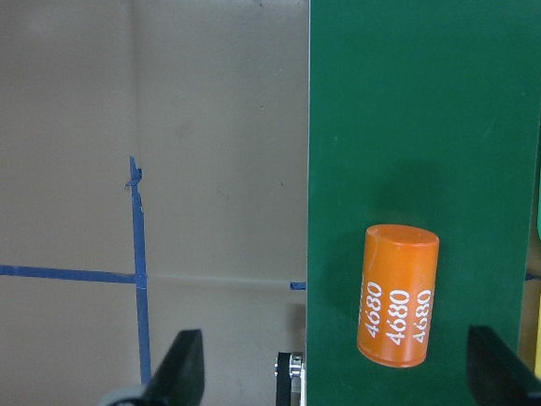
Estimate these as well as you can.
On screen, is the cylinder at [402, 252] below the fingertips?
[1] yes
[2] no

[2] no

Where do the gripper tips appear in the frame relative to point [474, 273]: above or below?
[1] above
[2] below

[2] below

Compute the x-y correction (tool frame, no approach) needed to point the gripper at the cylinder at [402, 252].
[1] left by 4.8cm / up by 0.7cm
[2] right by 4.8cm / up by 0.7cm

[2] right by 4.8cm / up by 0.7cm

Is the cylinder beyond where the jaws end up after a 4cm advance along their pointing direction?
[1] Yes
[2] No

[1] Yes

